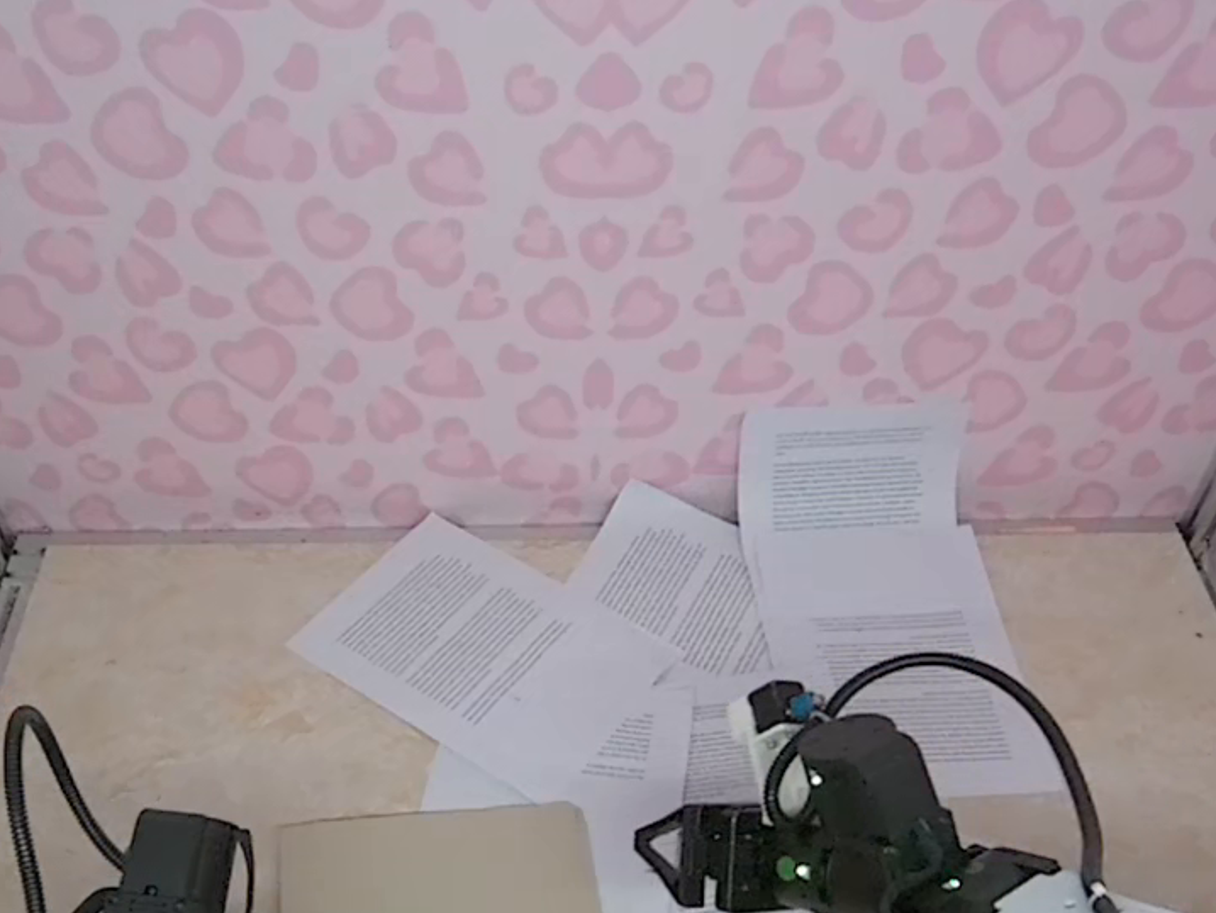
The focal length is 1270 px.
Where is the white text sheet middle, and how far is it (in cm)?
(652, 535), 123.4 cm
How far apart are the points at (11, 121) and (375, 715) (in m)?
0.542
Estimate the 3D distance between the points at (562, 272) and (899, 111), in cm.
28.8
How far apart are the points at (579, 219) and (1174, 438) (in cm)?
60.5
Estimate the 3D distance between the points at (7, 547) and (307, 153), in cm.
52.8
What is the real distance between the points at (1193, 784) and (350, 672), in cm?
72.3
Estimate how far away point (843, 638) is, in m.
1.151
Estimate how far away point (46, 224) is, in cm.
101.3
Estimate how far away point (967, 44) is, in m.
0.920
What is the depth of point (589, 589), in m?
1.187
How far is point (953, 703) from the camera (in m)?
1.105
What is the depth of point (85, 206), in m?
1.002
